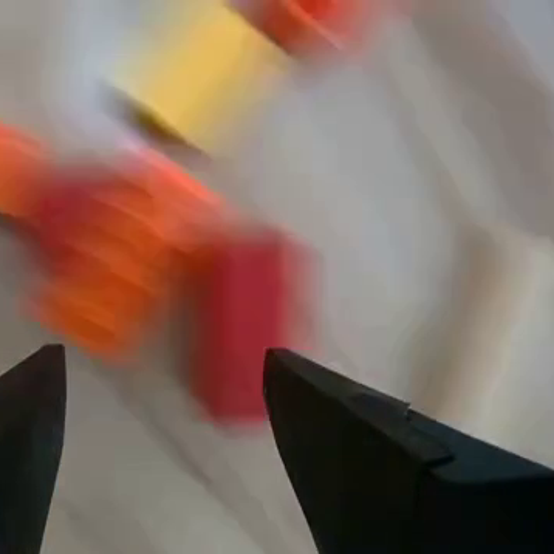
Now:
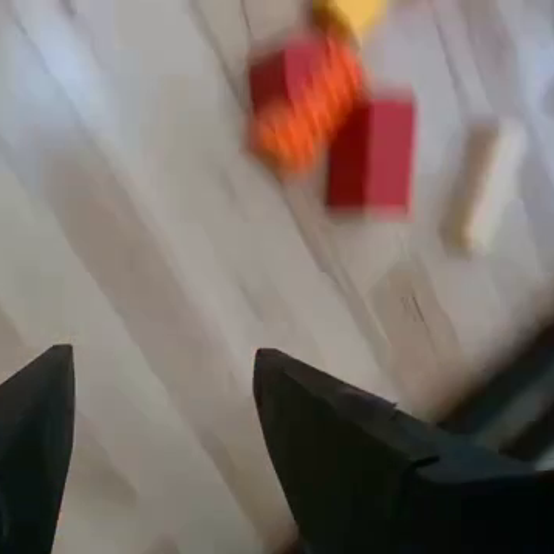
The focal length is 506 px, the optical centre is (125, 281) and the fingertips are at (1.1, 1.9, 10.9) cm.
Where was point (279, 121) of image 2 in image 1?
[72, 279]
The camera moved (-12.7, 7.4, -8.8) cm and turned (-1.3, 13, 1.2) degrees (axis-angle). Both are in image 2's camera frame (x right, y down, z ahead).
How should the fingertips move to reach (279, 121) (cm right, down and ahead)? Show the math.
In image 1: (72, 279)
Lens distortion: small
Corrected for the turn = (72, 279) rotated by (1.3, -13, -1.2) degrees = (-49, 269)
Shift in x = -49 − 279 = -328 px
Pixels from centre = -49 − 125 = -174 px
Depth = (focal length × move right − pixels from centre × move ahead) ÷ shift = (506 × (-12.7) − (-174) × (-8.8)) ÷ (-328) = (-6426.2 − 1531.2) ÷ (-328) = -7957.4 ÷ (-328) = 24.3 cm
Right of the camera = (x − centre x) × depth ÷ focal length = (279 − 125) × 24.3 ÷ 506 = 7.4 cm
Down from the camera = (y − centre y) × depth ÷ focal length = (121 − 281) × 24.3 ÷ 506 = -7.7 cm
Offset = (right, down, depth) − fingertips = (7.4, -7.7, 24.3) − (1.1, 1.9, 10.9) = (6.3, -9.6, 13.4) cm
Is that point where the fingertips would close? no
